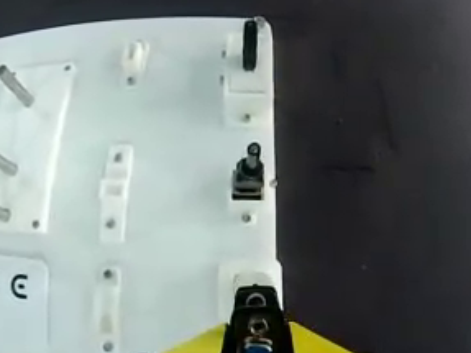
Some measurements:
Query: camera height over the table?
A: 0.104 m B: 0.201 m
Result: B
